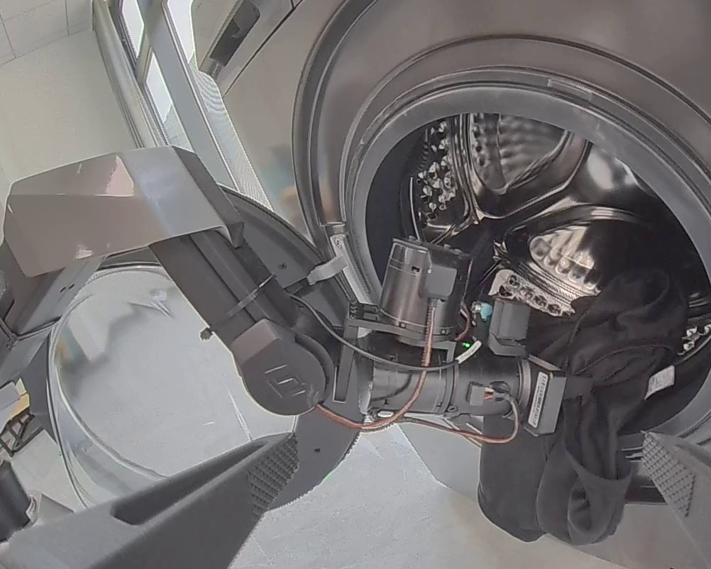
- What's the camera depth reading for the spot at (270, 176)? I need it in cm. Reply in plain English.
- Approximately 40.0 cm.
- Compute the depth of the spot at (201, 100) in camera coordinates. I need it in cm. Reply in plain English.
- 217.3 cm.
- I'd like the distance from the camera to the spot at (490, 236). I need it in cm. Reply in plain English.
- Close to 57.4 cm.
- Could you estimate how far the spot at (694, 37) is from the camera? I need it in cm. Reply in plain English.
- The spot at (694, 37) sits about 7.8 cm away.
- If you measured from the camera, would the spot at (685, 106) or the spot at (438, 478) be closer? Reply in plain English.
- The spot at (685, 106), by the look of it.
- From the camera's point of view, is the spot at (402, 263) more than 40 cm away? Return a boolean.
- False
